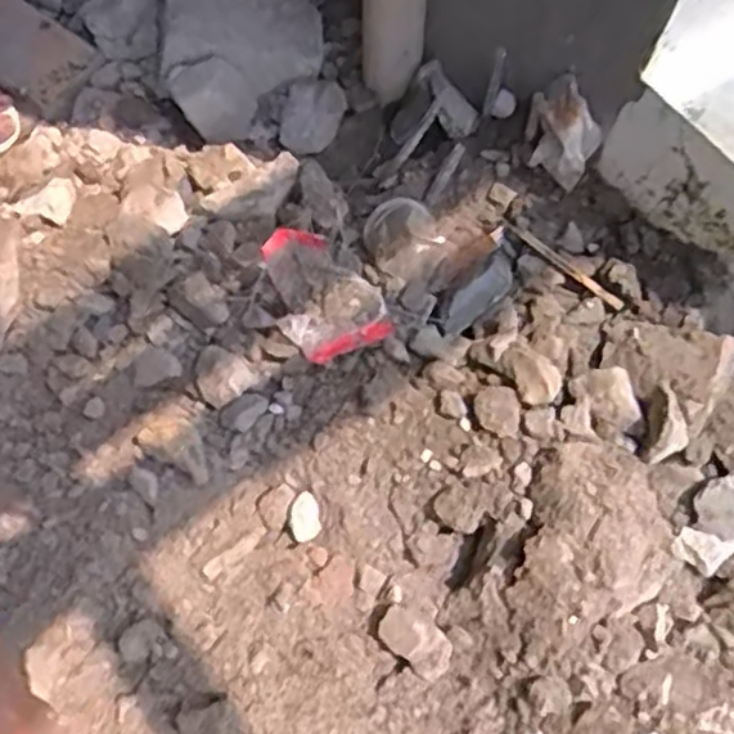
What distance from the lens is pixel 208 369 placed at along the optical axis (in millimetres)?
774

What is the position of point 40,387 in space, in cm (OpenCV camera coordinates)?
(-33.2, 2.0, 83.2)

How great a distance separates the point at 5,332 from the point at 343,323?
0.33 m

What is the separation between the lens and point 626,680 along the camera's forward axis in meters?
0.63

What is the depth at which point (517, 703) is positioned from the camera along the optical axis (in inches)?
24.87

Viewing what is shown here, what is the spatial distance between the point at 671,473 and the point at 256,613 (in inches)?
15.88

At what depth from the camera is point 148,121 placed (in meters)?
0.97

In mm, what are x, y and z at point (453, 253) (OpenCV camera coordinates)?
(85, -114, 830)

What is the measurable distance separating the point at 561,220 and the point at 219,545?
18.60 inches

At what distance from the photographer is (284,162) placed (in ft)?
2.87

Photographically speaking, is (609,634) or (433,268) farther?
(433,268)

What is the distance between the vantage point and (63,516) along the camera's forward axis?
28.25 inches

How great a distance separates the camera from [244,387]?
2.510 feet

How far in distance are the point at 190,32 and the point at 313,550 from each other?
603 mm

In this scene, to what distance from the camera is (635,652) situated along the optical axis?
64.6 cm

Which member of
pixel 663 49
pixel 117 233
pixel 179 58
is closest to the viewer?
pixel 663 49

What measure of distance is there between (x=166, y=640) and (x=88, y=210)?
0.48m

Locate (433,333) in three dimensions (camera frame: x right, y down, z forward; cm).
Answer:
(6.1, -3.2, 78.1)

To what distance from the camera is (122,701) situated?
61.4 centimetres

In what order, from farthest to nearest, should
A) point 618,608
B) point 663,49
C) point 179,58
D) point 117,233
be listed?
1. point 179,58
2. point 117,233
3. point 663,49
4. point 618,608

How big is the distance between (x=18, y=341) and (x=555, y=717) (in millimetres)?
596

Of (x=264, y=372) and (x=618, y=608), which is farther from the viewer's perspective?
(x=264, y=372)

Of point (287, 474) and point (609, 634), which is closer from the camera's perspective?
point (609, 634)
